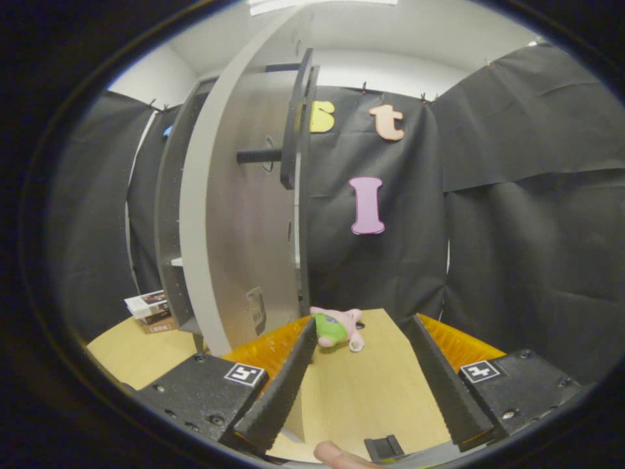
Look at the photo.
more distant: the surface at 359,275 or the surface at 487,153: the surface at 359,275
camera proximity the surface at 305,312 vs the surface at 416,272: the surface at 305,312
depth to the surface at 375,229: 97.5 cm
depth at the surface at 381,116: 91.4 cm
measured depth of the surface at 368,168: 96.1 cm
